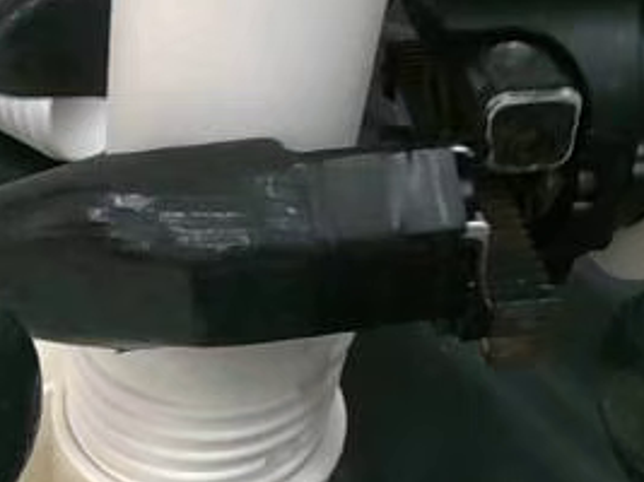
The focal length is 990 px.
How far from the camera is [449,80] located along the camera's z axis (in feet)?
0.436

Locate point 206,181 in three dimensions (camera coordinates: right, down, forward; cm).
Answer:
(-1.3, -0.7, 11.0)

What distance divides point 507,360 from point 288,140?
0.040 m

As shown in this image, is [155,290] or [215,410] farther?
[215,410]

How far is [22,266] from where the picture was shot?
4.51 inches

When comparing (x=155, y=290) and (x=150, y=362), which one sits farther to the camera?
(x=150, y=362)

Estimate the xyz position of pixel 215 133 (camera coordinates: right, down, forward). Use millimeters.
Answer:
(-14, -14, 126)

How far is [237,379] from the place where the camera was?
15.3 cm

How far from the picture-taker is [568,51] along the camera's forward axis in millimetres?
131

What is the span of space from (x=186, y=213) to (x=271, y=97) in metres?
0.024

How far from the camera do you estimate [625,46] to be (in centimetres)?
13.1

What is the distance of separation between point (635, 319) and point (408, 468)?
0.123 metres

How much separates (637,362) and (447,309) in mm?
29

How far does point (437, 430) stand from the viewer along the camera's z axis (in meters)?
0.225

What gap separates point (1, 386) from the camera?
87mm

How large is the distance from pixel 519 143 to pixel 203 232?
4.4 cm

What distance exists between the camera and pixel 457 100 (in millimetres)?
131

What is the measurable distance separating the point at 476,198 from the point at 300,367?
0.155 ft

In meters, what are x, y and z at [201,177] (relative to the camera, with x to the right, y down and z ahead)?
(-0.014, -0.007, 0.111)

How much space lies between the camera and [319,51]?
0.407 ft
